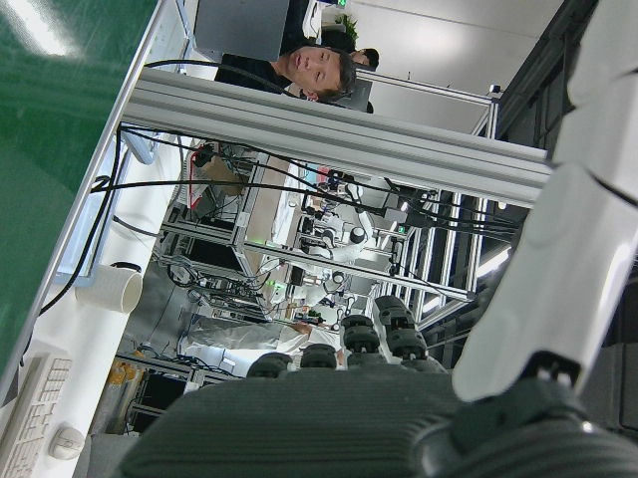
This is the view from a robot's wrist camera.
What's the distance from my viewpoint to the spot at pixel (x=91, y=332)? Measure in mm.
965 millimetres
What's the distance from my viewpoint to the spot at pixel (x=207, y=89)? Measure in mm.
514 millimetres
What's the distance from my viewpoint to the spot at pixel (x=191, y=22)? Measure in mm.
1153 millimetres
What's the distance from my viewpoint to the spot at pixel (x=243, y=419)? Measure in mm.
103 millimetres
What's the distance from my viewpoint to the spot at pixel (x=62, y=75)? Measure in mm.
283 millimetres
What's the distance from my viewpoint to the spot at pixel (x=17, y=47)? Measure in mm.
242 millimetres
